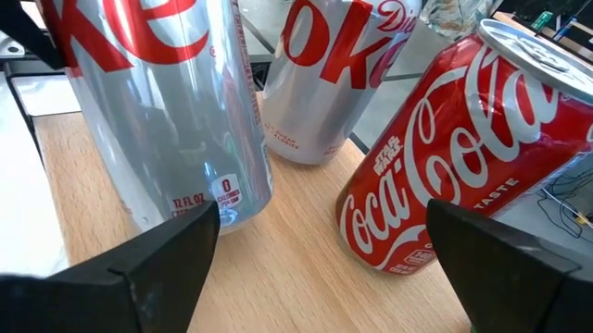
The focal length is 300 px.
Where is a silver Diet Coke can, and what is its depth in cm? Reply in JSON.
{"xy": [155, 55], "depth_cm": 9.2}
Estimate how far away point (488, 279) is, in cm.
7.7
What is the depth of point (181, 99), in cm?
9.8
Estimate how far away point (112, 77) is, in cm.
9.2
